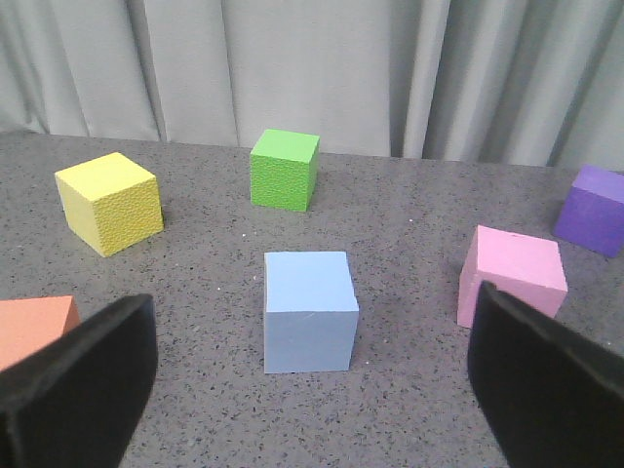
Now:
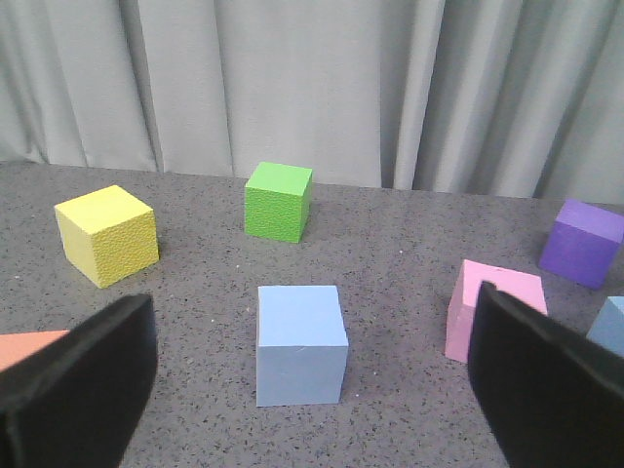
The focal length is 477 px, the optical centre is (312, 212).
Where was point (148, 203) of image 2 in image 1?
[151, 171]
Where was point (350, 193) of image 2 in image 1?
[358, 162]
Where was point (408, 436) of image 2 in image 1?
[419, 403]
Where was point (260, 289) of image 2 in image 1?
[268, 255]
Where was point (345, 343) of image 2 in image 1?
[356, 309]
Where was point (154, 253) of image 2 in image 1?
[158, 222]
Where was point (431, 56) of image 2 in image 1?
[443, 16]
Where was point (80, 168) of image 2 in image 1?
[81, 137]
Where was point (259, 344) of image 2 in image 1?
[267, 311]
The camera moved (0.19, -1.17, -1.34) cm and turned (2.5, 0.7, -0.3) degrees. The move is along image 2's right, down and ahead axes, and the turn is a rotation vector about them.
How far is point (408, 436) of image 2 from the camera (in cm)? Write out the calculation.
Same point in image 1: (419, 403)
Lens distortion: small
Without the rotation = (419, 403) rotated by (-2.5, -0.7, 0.3) degrees = (414, 428)
Parallax in y = 428 − 436 = -8 px, too small to triangulate
Estimated depth ≈ 33.2 cm
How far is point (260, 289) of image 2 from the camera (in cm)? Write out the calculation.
Same point in image 1: (268, 255)
Lens distortion: small
Without the rotation = (268, 255) rotated by (-2.5, -0.7, 0.3) degrees = (262, 276)
Parallax in y = 276 − 289 = -13 px
Pixels from centre = 276 − 212 = 64 px
Depth = (focal length × move down − pixels from centre × move ahead) ÷ parallax = (477 × (-1.17) − 64 × (-1.34)) ÷ (-13) = (-558.09 − (-85.76)) ÷ (-13) = -472.33 ÷ (-13) = 36.3 cm
